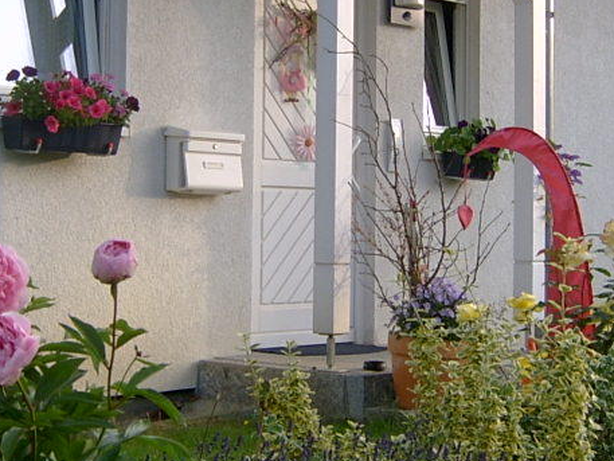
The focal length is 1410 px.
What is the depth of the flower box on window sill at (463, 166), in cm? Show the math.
Endpoints: (437, 166), (497, 166)
Actual size ≈ 37.5 cm
Size in the image = 497 - 437 = 60 px
Depth = focal length · actual size / size in the image = 1410 · 37.5 / 60 = 881.2 cm
